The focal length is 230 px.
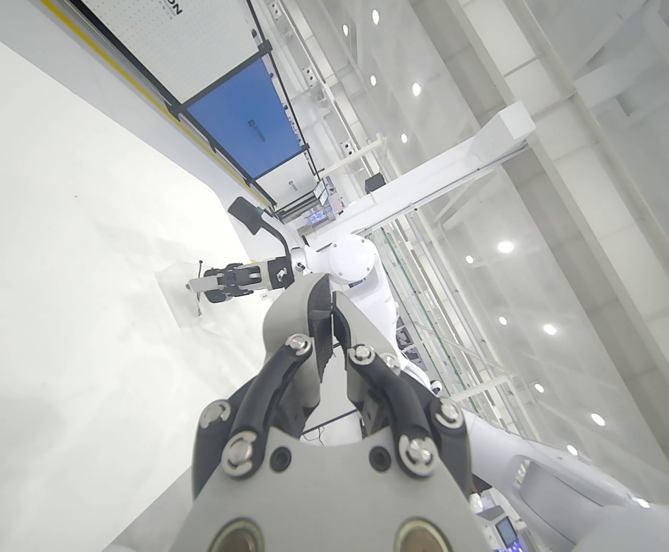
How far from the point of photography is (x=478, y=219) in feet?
11.472

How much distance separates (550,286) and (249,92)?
393.1cm

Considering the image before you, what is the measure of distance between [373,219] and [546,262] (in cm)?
223.1

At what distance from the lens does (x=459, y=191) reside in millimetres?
3464

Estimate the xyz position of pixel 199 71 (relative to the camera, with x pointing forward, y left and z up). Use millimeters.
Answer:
(1421, 780, 1264)

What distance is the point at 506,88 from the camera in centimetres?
254.5

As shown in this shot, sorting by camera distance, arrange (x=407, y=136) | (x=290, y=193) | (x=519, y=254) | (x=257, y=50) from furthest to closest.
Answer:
(x=407, y=136) > (x=519, y=254) > (x=290, y=193) > (x=257, y=50)

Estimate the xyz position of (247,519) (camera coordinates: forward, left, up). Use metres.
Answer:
(0.049, 0.017, -0.051)

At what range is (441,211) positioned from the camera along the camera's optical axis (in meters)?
3.782

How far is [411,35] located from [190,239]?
431.5 cm

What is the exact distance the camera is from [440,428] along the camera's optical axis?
0.218 ft

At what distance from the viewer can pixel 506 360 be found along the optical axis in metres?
3.783

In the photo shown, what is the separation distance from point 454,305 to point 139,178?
405.4cm

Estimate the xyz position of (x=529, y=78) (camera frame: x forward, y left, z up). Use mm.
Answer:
(2493, -2165, 2148)

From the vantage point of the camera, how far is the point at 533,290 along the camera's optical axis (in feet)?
10.432

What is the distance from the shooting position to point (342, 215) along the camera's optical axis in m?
3.106

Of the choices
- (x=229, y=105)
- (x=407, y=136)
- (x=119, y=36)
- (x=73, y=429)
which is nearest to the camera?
(x=73, y=429)

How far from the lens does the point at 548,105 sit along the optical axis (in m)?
2.472

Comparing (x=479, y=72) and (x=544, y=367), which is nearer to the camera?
(x=479, y=72)

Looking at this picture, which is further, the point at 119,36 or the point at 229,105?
the point at 229,105

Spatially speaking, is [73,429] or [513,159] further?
[513,159]

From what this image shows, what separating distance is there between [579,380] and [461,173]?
315.2 cm

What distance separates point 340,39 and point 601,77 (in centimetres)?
338.1
